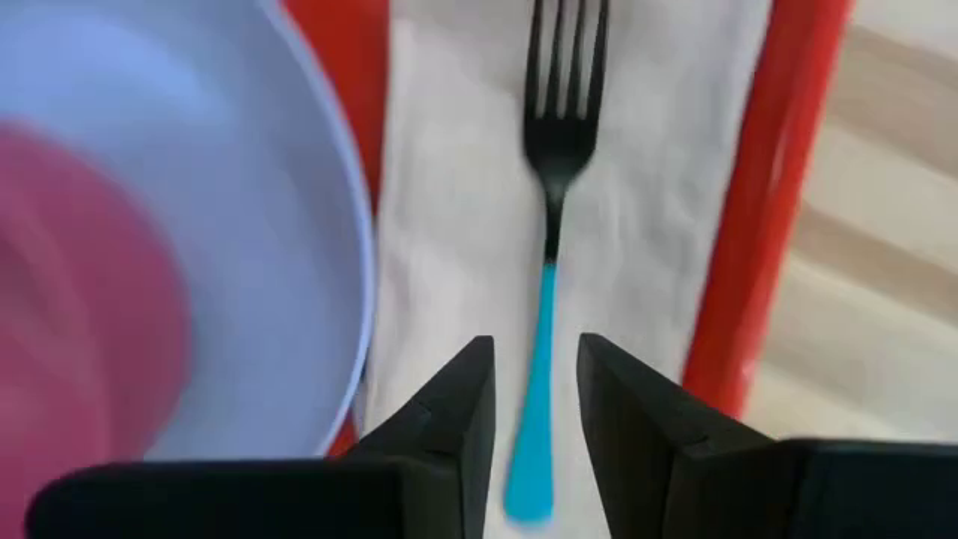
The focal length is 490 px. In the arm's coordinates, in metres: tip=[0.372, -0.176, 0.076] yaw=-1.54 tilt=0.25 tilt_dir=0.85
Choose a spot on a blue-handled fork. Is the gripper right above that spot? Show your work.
Blue-handled fork: pixel (542, 339)
Where the gripper would land: (556, 284)
Offset right in the image: about -0.005 m
Offset up in the image: about -0.021 m
Image right, in the arm's axes = (cos(yaw), sin(yaw)) = (cos(-1.54), sin(-1.54)) = (0.031, -1.000)
Image up, in the arm's axes = (-sin(yaw), cos(yaw)) = (1.000, 0.031)
Move = offset right * image right + offset up * image up = -0.005 * (0.031, -1.000) + (-0.021) * (1.000, 0.031) = (-0.021, 0.004) m
Goal = tip + move = (0.372, -0.176) + (-0.021, 0.004) = (0.351, -0.172) m
Distance to move = sqrt((-0.021)^2 + 0.004^2) = 0.021 m
Lined up (within 0.02 m)? 0.021 >= 0.02, so no
